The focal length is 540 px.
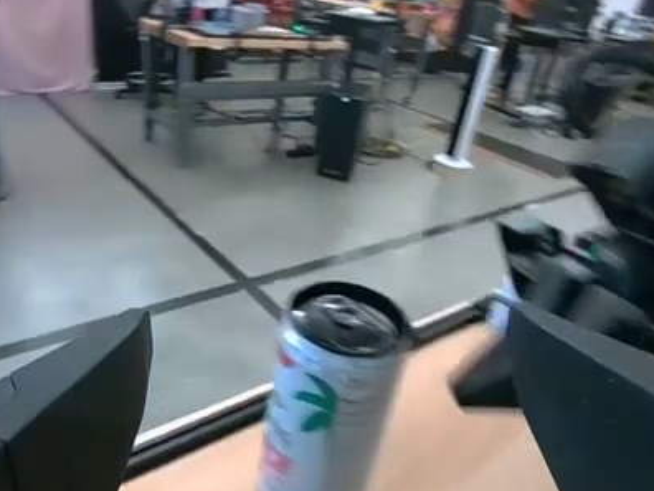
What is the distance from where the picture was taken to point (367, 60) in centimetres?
467.6

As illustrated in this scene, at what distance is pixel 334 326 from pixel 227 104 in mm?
4011

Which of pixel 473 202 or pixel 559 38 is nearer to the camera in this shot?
pixel 473 202

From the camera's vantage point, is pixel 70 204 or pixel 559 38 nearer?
pixel 70 204

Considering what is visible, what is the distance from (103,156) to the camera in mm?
3494

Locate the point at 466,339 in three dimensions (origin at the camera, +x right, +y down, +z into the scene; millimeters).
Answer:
(131, 89, 523)

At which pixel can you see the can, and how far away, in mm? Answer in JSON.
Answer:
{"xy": [332, 412], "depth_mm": 228}

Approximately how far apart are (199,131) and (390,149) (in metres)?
1.558

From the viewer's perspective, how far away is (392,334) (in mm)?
238

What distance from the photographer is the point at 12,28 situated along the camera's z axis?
12.836 feet

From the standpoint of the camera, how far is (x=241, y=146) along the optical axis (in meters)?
4.134

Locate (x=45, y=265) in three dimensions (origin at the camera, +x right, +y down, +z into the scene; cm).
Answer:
(-122.9, 8.7, 222.6)

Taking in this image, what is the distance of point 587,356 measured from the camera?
0.277ft

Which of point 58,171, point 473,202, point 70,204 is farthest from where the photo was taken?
point 473,202

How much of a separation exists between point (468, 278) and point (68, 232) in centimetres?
201.7

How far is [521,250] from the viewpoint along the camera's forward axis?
1.044ft

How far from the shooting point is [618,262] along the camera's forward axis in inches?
9.66

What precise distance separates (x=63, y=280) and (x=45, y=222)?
22.14 inches
